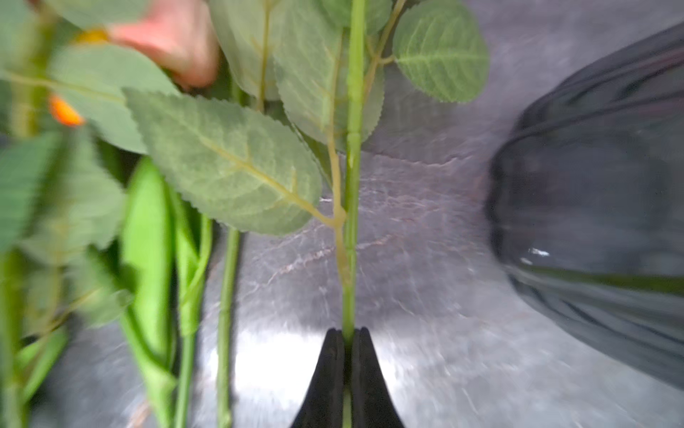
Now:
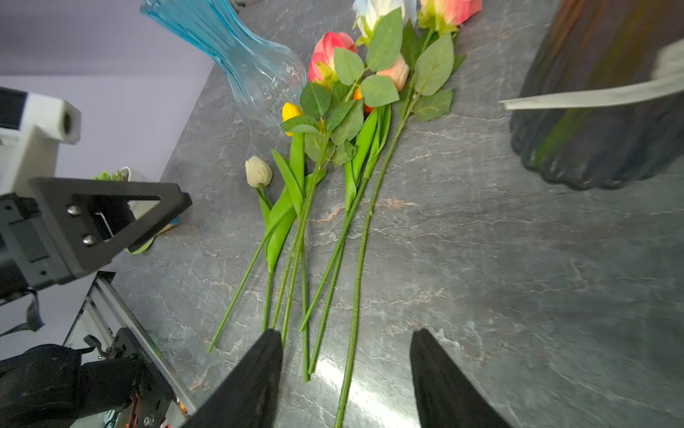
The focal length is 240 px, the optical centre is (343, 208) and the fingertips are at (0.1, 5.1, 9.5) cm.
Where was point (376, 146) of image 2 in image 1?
[188, 256]
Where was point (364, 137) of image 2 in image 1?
[145, 245]
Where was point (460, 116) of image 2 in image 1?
[372, 154]
